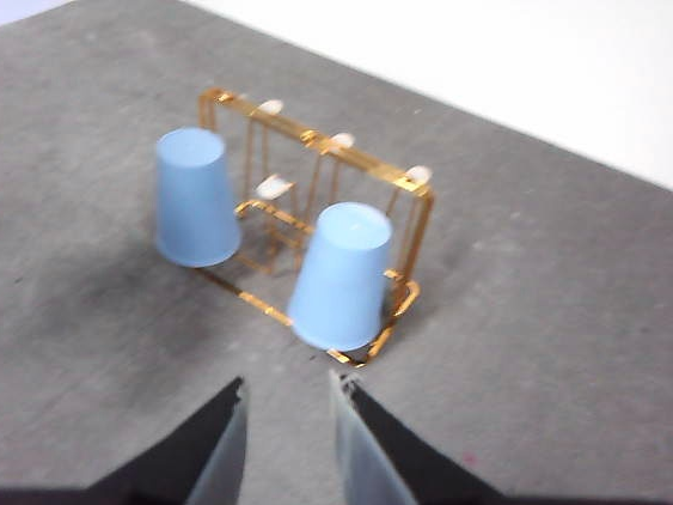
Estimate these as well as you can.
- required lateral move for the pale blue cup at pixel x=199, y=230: left
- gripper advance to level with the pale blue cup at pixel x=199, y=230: 0.34 metres
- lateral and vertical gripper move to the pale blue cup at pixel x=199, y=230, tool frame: 0.09 metres left, 0.05 metres down
